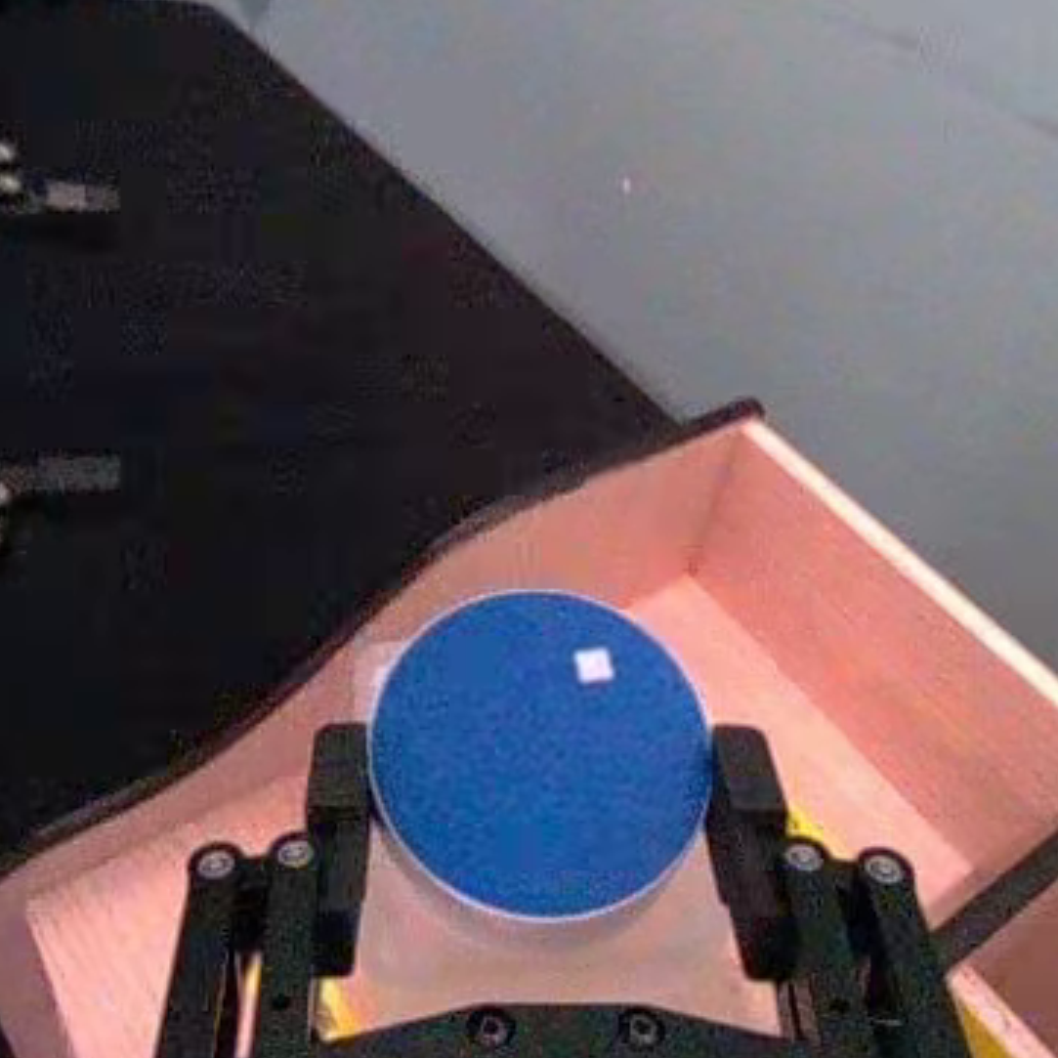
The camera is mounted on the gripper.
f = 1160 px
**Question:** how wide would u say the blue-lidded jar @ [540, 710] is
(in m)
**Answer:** 0.044 m

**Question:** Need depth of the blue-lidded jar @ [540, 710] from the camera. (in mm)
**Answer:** 156 mm

